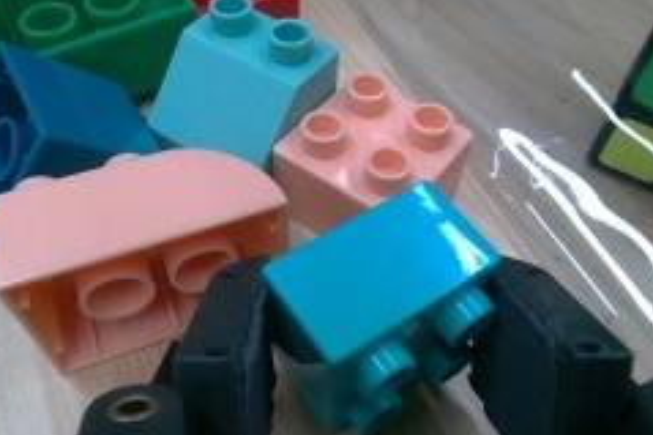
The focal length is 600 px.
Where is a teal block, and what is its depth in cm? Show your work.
Location: (249, 77)
Edge pixels: (175, 56), (301, 116)
Size in pixels = √((301 - 175)² + (116 - 56)²) = 140 px
Actual size ≈ 3.1 cm
Distance from the camera = focal length · actual size / size in pixels = 600 · 3.1 / 140 = 13.3 cm
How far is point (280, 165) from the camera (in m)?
0.126
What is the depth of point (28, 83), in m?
0.116
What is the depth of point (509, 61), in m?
0.172
